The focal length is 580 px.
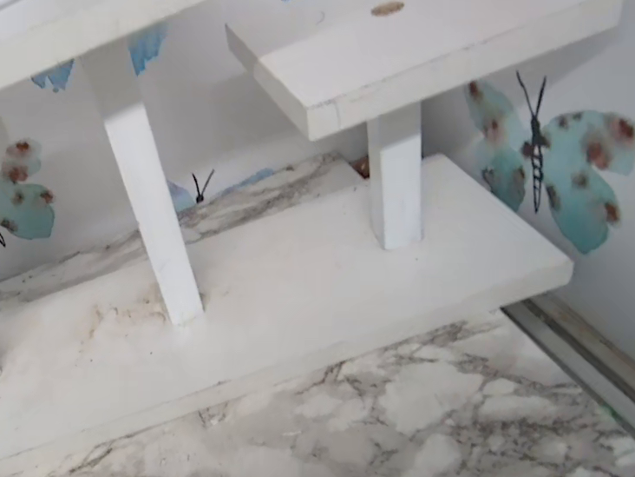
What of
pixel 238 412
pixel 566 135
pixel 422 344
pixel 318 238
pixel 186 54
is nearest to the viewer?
pixel 238 412

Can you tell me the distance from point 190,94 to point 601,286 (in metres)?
0.322

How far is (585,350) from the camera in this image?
42.9cm

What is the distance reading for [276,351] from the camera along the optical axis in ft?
1.227

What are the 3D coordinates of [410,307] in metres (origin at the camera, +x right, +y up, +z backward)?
(0.053, -0.042, -0.396)

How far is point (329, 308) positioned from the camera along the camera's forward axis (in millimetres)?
400

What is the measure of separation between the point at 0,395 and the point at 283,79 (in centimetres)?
26.7

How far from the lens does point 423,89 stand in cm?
31.0

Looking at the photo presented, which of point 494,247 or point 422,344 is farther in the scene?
point 494,247

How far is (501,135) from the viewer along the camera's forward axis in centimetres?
47.9

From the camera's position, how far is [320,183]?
543 mm

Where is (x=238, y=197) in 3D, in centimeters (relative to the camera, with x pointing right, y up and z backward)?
(-7.4, 3.4, -54.5)

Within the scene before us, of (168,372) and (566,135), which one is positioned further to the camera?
(566,135)

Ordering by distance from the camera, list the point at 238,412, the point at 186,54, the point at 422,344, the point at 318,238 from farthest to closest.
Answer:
the point at 186,54
the point at 318,238
the point at 422,344
the point at 238,412

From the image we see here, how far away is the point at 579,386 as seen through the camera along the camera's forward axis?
0.360 metres

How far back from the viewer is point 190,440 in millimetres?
342

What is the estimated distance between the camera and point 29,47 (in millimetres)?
218

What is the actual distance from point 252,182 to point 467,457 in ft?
1.033

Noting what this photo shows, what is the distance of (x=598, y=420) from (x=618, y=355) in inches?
3.83

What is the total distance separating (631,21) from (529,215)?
0.144m

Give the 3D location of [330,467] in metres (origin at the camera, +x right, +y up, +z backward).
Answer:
(0.006, -0.117, -0.326)

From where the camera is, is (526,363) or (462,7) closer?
(462,7)

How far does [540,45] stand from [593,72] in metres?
0.082
